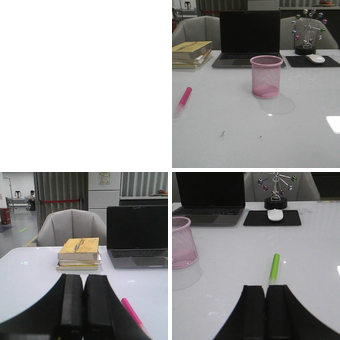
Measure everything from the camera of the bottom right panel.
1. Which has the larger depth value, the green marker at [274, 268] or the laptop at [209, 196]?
laptop
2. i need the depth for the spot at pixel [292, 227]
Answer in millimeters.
587
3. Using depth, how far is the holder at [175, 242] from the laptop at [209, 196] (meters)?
0.462
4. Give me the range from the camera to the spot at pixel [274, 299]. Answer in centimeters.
10.3
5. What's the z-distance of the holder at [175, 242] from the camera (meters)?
0.387
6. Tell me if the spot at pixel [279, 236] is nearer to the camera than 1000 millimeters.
Yes
